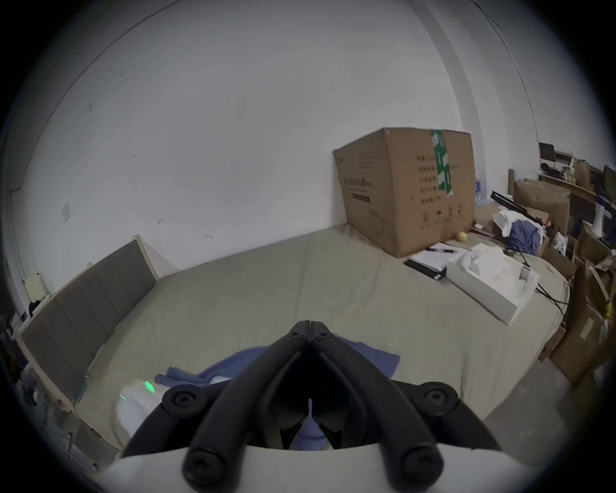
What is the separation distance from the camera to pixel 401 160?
531 millimetres

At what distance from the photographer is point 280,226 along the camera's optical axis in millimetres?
1160

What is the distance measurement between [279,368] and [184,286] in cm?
105.2

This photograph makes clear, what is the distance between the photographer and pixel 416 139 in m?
0.51

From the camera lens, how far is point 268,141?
0.96 m

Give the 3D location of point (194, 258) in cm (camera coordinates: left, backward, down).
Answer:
(79.0, -112.2, 7.9)

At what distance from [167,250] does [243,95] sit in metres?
1.16

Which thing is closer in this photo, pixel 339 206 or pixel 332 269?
pixel 332 269

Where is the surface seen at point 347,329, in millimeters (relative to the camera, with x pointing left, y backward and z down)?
(-99, -420, 205)

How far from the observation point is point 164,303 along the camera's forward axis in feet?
2.34

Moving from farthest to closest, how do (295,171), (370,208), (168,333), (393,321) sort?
(295,171)
(370,208)
(168,333)
(393,321)

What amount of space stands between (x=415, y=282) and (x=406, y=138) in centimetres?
49.0

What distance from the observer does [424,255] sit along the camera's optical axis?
609 mm

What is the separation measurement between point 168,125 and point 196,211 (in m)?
0.64

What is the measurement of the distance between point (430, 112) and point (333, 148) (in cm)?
98.7

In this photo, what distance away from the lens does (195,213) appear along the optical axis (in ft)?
3.38

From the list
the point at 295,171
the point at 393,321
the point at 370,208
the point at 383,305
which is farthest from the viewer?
the point at 295,171

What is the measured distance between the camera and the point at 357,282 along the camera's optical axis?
588 mm

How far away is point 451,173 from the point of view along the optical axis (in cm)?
56.5

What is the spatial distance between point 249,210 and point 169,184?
0.59 m

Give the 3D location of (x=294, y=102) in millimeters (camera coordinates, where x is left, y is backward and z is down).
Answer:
(85, -896, -886)

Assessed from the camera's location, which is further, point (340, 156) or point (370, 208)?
point (340, 156)
